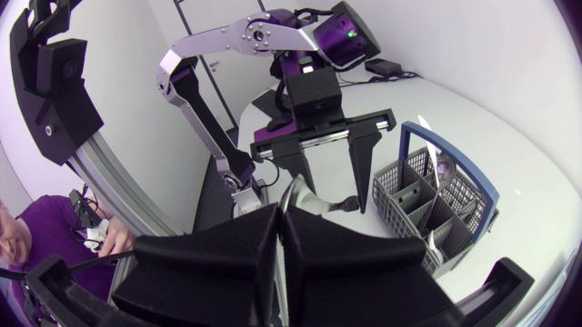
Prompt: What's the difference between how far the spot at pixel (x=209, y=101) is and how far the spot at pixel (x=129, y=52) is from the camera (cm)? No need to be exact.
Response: It's 141 cm deeper.

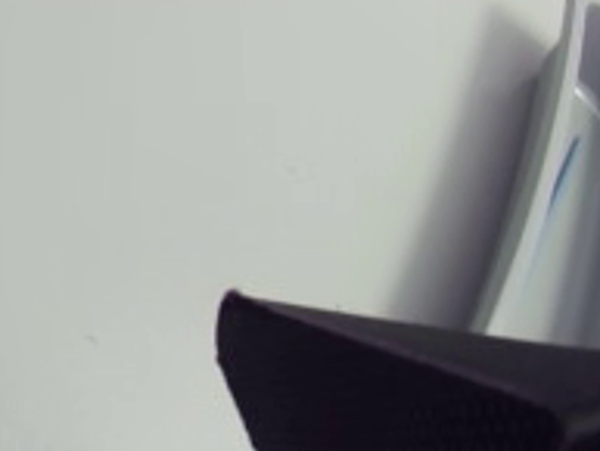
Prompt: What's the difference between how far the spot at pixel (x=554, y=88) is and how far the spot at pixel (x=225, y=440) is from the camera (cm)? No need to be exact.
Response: It's 8 cm deeper.

